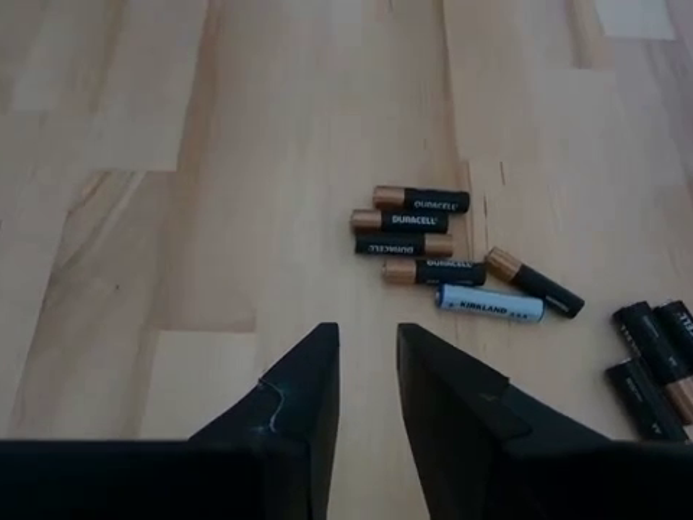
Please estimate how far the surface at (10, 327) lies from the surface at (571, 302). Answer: roughly 23.3 cm
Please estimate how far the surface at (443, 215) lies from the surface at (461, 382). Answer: roughly 14.4 cm
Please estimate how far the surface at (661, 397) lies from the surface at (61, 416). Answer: roughly 22.9 cm
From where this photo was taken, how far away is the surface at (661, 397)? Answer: roughly 18.3 cm
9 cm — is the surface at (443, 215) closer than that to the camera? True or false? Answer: false
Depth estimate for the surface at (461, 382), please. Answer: roughly 7.6 cm
